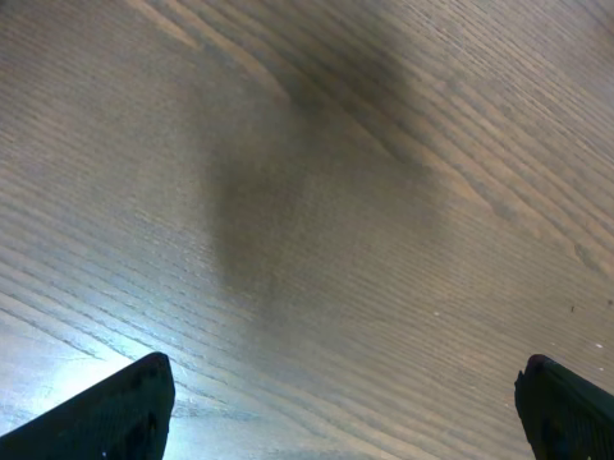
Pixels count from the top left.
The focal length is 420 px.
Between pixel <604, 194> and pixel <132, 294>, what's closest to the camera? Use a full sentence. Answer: Between pixel <604, 194> and pixel <132, 294>, the one that comes first in depth is pixel <132, 294>.
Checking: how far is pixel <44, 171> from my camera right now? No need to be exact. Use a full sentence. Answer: Measured from the camera, pixel <44, 171> is 23 centimetres away.
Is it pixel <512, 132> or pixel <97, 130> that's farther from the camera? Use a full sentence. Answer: Of pixel <512, 132> and pixel <97, 130>, the camera is farther from pixel <512, 132>.
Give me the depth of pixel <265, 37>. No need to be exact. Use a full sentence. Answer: Pixel <265, 37> sits 26 centimetres from the camera.
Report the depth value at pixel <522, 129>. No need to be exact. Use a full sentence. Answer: Pixel <522, 129> appears at a camera distance of 30 centimetres.
